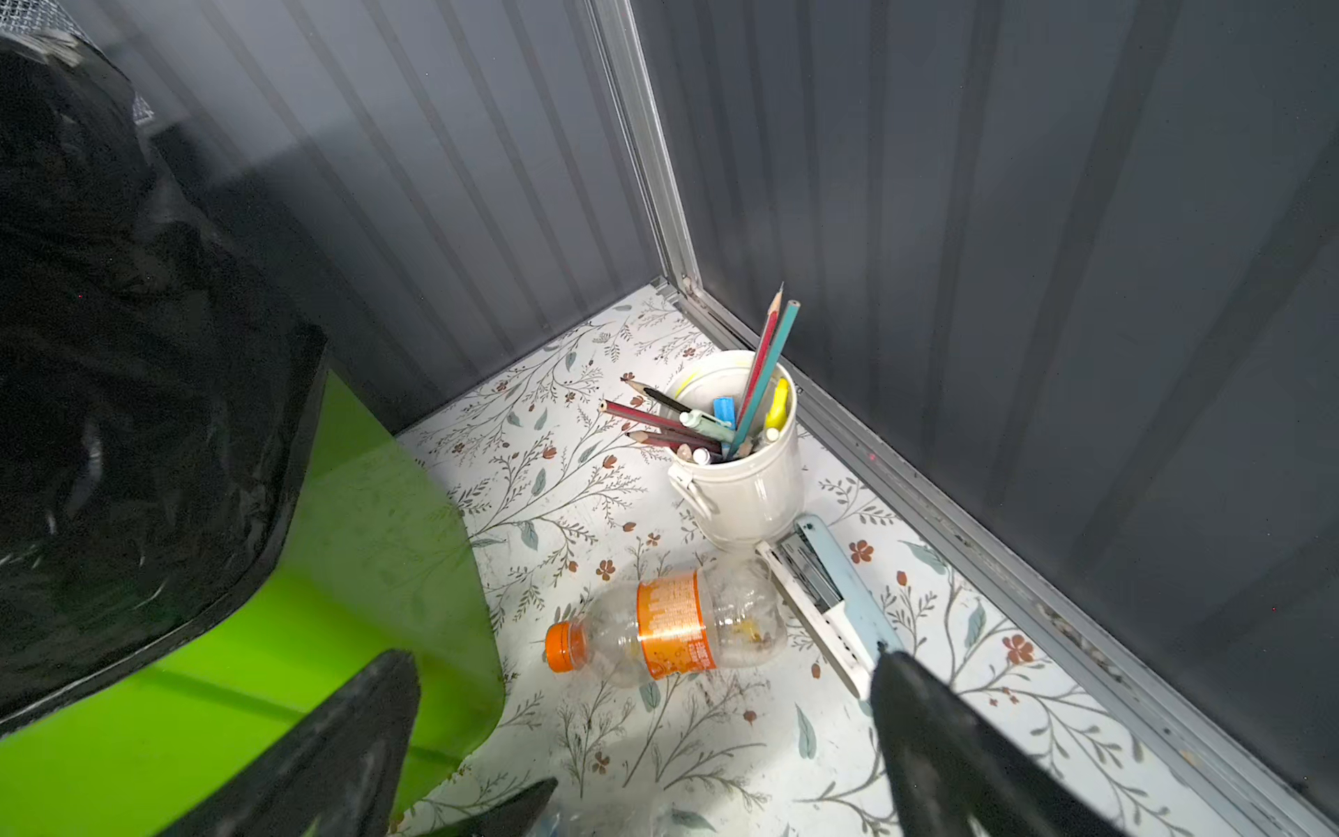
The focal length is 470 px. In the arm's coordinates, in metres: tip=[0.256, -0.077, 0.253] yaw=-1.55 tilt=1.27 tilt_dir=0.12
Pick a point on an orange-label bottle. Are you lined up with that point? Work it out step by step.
Orange-label bottle: at (671, 629)
Going straight down, the gripper lands at: (772, 822)
Offset right in the picture ≈ -0.039 m
Offset up in the picture ≈ 0.082 m
Picture right, in the arm's axes = (cos(yaw), sin(yaw)) = (cos(-1.55), sin(-1.55)) = (0.021, -1.000)
Picture up, in the arm's axes = (-sin(yaw), cos(yaw)) = (1.000, 0.021)
Move = offset right × picture right + offset up × picture up = -0.039 × (0.021, -1.000) + 0.082 × (1.000, 0.021) = (0.081, 0.041) m
New position = tip + move = (0.256, -0.077) + (0.081, 0.041) = (0.337, -0.036) m
Length of the move = √(0.081² + 0.041²) = 0.091 m
Lined up (within 0.02 m)? 0.091 ≥ 0.02, so no
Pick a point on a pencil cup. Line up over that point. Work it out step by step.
Pencil cup: at (746, 495)
Going straight down, the gripper lands at: (772, 822)
Offset right in the picture ≈ 0.020 m, after correcting for the viewing angle (in raw pixels, the point is left of the landing spot)
Offset up in the picture ≈ 0.147 m
Picture right, in the arm's axes = (cos(yaw), sin(yaw)) = (cos(-1.55), sin(-1.55)) = (0.021, -1.000)
Picture up, in the arm's axes = (-sin(yaw), cos(yaw)) = (1.000, 0.021)
Move = offset right × picture right + offset up × picture up = 0.020 × (0.021, -1.000) + 0.147 × (1.000, 0.021) = (0.147, -0.017) m
New position = tip + move = (0.256, -0.077) + (0.147, -0.017) = (0.403, -0.094) m
Length of the move = √(0.147² + (-0.017)²) = 0.148 m
Already lined up (within 0.02 m)? 0.148 ≥ 0.02, so no
